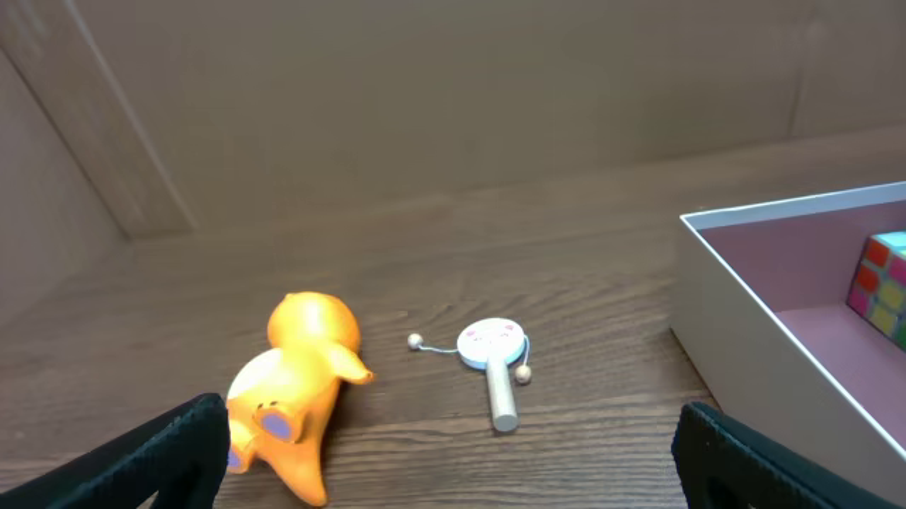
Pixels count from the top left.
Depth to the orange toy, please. 24.7 centimeters
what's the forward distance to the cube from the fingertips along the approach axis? 18.1 centimeters
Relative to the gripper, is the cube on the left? no
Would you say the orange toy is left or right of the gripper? left
